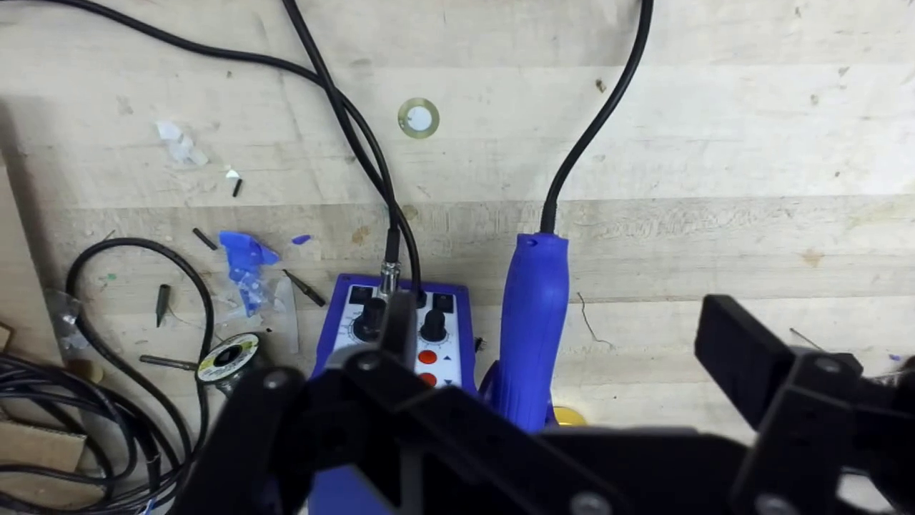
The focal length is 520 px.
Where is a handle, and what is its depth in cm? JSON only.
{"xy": [535, 301], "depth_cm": 31.0}
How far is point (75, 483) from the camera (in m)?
0.47
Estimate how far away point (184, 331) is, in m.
0.43
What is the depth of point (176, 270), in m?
0.40
